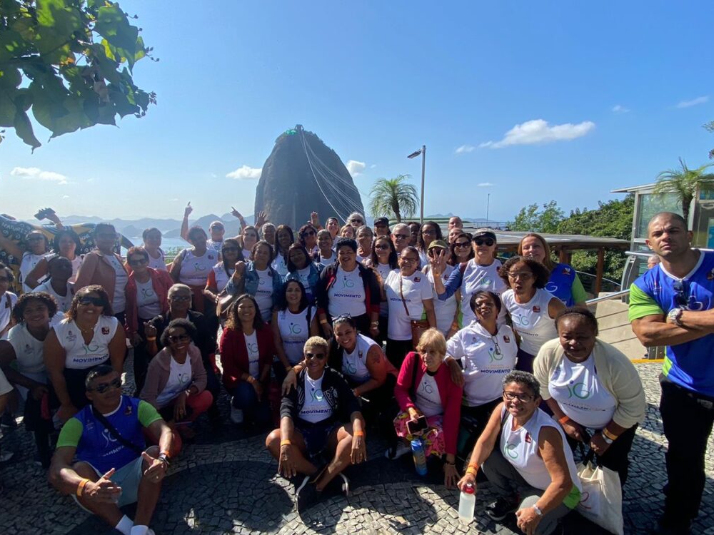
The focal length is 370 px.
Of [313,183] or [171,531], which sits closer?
[171,531]

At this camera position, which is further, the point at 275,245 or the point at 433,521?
the point at 275,245

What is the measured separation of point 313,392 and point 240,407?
1174mm

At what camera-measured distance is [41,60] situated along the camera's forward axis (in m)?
1.25

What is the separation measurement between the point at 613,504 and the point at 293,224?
5378 centimetres

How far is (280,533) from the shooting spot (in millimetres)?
2939

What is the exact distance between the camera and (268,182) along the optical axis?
5828 cm

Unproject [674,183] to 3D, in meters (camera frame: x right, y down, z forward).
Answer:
(9.95, -2.65, 12.31)

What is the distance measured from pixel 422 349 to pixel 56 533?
11.4 ft

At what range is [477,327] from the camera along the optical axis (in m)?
3.90

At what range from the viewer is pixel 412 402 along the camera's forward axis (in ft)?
12.4

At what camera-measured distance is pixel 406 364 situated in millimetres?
3871

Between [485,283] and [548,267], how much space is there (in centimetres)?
68

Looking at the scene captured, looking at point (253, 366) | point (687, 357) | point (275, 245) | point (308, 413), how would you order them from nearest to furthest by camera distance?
1. point (687, 357)
2. point (308, 413)
3. point (253, 366)
4. point (275, 245)

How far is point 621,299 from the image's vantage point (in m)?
12.8

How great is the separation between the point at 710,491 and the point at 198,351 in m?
5.21

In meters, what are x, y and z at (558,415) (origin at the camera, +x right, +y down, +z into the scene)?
(1.72, 1.28, 3.30)

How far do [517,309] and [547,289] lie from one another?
1.32 feet

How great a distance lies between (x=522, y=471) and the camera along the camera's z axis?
10.0ft

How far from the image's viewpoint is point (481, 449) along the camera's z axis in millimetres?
3156

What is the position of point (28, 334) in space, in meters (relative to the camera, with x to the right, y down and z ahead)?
(-3.44, 0.70, 3.64)

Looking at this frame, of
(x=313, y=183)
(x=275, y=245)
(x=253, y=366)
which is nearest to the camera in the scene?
(x=253, y=366)

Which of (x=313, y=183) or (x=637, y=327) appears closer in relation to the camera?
(x=637, y=327)
